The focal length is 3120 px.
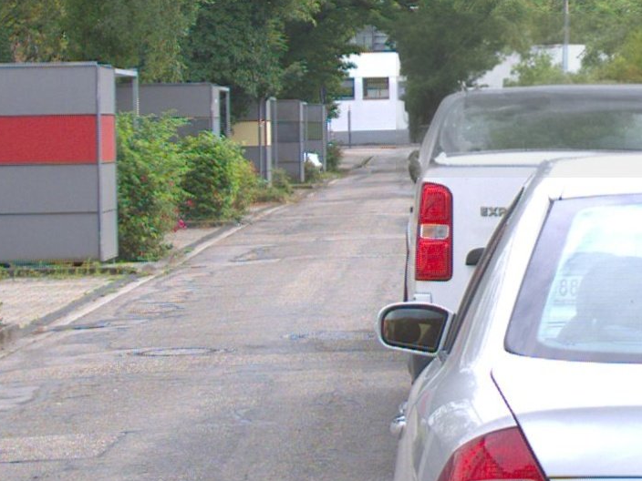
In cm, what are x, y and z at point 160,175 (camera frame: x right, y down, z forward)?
(-196, -80, 3816)

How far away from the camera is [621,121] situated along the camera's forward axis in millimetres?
13045

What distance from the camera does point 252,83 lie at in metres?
56.8

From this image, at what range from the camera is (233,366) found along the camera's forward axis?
20.2 m

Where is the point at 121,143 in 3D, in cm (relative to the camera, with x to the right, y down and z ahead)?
(-223, -108, 3505)

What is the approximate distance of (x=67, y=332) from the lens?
84.3 ft

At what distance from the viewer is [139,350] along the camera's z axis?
882 inches

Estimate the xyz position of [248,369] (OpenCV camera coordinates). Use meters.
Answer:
(-0.46, 0.82, 20.03)

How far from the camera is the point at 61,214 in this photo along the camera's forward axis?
115 ft

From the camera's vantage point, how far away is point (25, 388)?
64.0 feet

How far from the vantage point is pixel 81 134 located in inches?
1380

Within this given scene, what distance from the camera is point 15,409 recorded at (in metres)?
18.2
